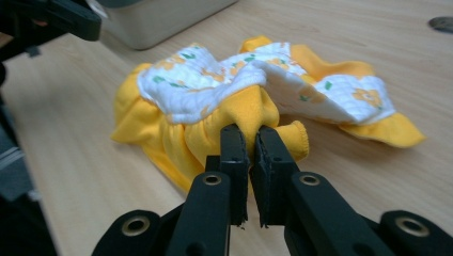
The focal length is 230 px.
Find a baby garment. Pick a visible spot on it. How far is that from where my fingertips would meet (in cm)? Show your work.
Where the fingertips would meet: at (244, 141), depth ≈ 11.2 cm
Baby garment: at (187, 95), depth ≈ 18.0 cm
Forward = object depth − fingertip depth = 18.0 − 11.2 = 6.8 cm
Right of the fingertips ≈ -3.9 cm
Down from the fingertips ≈ -3.2 cm
Total distance = √(forward² + right² + down²) = √(6.8² + (-3.9)² + (-3.2)²) = 8.5 cm
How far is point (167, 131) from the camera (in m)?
0.185
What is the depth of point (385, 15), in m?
0.357
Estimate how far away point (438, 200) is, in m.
0.177
